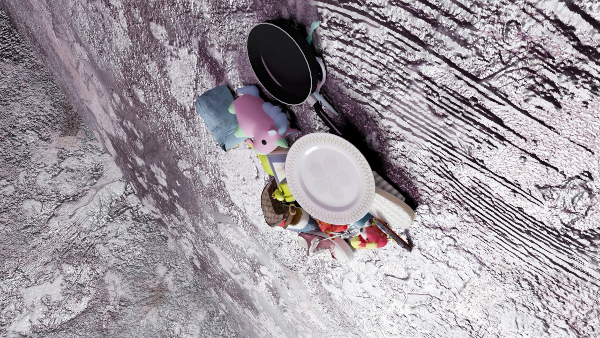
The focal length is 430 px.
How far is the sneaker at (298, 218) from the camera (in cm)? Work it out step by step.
Edge pixels: (272, 225), (316, 229)
True size parallel to the image plane ≈ 14.4 cm
Size in the image = √((316 − 272)² + (229 − 225)²) = 44 px
Distance = focal length × true size ÷ size in the image = 430 × 14.4 ÷ 44 = 140.7 cm
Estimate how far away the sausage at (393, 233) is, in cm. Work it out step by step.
Edge pixels: (372, 216), (411, 251)
True size parallel to the image plane ≈ 12.8 cm
Size in the image = √((411 − 372)² + (251 − 216)²) = 52 px
Distance = focal length × true size ÷ size in the image = 430 × 12.8 ÷ 52 = 105.8 cm
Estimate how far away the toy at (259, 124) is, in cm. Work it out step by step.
Edge pixels: (233, 100), (288, 147)
True size parallel to the image plane ≈ 19.6 cm
Size in the image = √((288 − 233)² + (147 − 100)²) = 72 px
Distance = focal length × true size ÷ size in the image = 430 × 19.6 ÷ 72 = 117.1 cm
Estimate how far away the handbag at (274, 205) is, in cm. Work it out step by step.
Edge pixels: (262, 190), (290, 223)
True size parallel to the image plane ≈ 13.6 cm
Size in the image = √((290 − 262)² + (223 − 190)²) = 43 px
Distance = focal length × true size ÷ size in the image = 430 × 13.6 ÷ 43 = 136.0 cm
